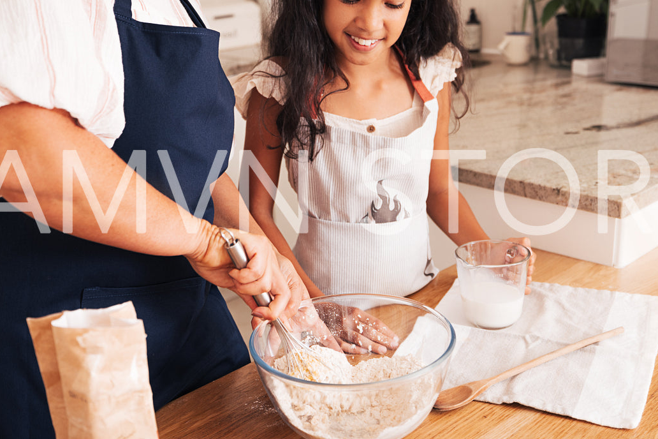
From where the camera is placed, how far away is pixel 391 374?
0.76 m

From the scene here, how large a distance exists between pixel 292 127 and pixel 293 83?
74 mm

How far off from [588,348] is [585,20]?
158 cm

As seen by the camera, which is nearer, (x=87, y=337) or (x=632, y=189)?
(x=87, y=337)

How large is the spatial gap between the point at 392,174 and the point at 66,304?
0.59 m

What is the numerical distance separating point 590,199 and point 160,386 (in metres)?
0.75

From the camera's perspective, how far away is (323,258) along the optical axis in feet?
4.04

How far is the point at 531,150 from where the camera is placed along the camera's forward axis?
4.78 feet

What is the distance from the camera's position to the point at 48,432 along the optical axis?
84 cm

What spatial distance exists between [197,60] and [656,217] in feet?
2.85

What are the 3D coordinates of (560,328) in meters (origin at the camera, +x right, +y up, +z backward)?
(0.30, -0.14, -0.93)

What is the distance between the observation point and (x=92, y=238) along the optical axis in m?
0.66

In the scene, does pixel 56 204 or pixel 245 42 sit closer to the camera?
pixel 56 204

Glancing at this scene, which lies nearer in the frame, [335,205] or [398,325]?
[398,325]

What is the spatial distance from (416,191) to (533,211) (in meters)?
0.23

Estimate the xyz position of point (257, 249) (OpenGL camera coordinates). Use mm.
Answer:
(-73, -31, -733)

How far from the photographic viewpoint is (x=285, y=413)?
70cm

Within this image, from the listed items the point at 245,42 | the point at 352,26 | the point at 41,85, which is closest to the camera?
the point at 41,85

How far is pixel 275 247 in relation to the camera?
1120 mm

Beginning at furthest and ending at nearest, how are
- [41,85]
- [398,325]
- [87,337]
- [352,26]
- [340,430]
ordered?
[352,26]
[398,325]
[340,430]
[41,85]
[87,337]

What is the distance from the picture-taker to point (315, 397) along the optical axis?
0.68 meters

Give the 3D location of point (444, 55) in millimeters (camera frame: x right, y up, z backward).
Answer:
(206, 293, -1260)

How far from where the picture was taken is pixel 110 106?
640 millimetres
